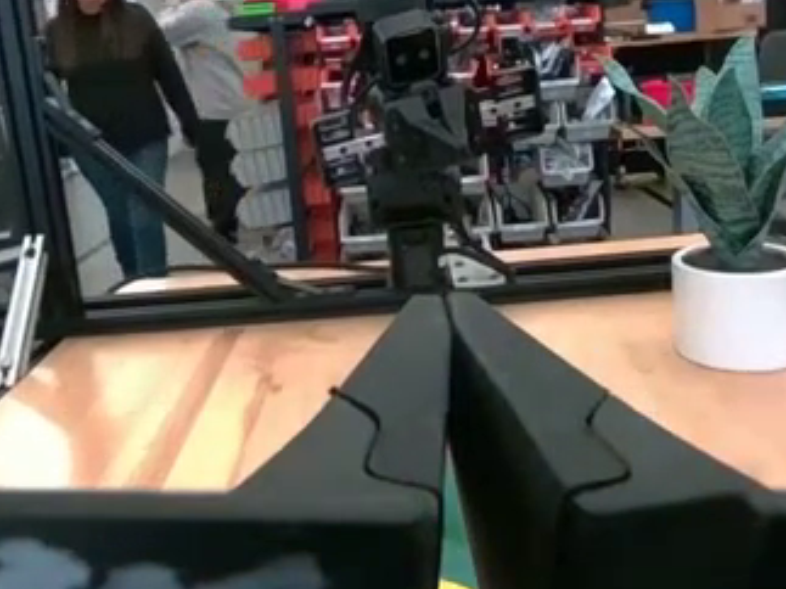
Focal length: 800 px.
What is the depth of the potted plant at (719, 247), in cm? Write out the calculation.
Physical size ~ 23.5 cm
Edges: (711, 366), (733, 46)
Apparent size = sqrt((733 - 711)**2 + (366 - 46)**2) = 321 px
Distance from the camera = focal length * physical size / apparent size = 800 * 23.5 / 321 = 58.6 cm
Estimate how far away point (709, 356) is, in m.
0.586
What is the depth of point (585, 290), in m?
0.760
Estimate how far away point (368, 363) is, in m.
0.083
